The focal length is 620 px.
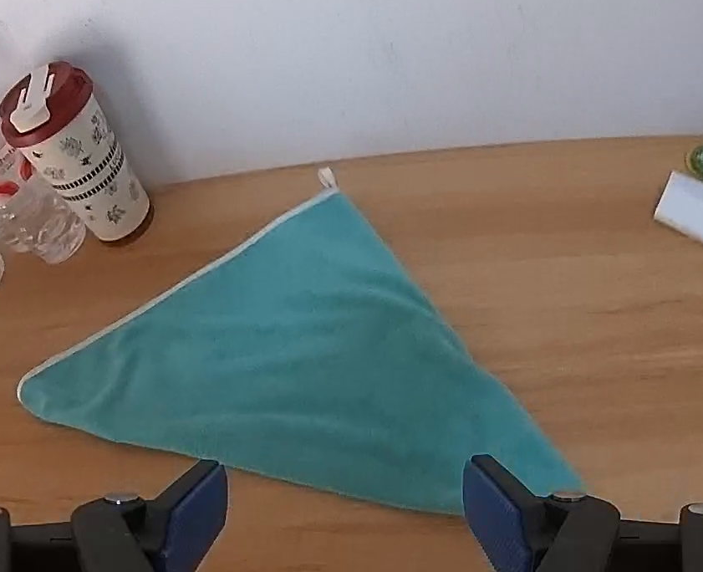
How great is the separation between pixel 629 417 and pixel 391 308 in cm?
19.0

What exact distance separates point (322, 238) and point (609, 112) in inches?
11.19

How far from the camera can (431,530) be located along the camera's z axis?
14.64 inches

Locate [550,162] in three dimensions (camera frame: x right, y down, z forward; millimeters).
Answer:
(174, -110, 529)

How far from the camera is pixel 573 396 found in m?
0.404

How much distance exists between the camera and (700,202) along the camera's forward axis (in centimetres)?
45.8

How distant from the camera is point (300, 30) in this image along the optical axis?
477mm

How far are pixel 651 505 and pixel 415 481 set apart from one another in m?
0.156

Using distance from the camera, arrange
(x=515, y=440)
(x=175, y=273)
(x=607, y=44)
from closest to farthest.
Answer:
(x=515, y=440)
(x=607, y=44)
(x=175, y=273)

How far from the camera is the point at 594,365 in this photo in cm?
41.4

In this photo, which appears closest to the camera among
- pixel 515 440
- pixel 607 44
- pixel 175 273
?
pixel 515 440

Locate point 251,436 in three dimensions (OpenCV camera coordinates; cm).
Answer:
(-7.1, 10.6, 43.3)

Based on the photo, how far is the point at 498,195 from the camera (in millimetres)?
520

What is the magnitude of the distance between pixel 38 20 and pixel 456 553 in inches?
20.63

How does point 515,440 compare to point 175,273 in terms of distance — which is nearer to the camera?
point 515,440

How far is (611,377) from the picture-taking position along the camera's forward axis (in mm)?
406

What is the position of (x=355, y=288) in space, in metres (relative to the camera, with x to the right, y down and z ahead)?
(0.003, 0.002, 0.481)

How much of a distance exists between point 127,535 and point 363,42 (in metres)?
0.467

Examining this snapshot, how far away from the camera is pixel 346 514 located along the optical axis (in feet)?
1.277

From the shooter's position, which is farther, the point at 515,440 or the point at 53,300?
the point at 53,300

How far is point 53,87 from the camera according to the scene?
0.459 meters

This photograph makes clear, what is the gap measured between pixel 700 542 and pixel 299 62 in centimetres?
49.1
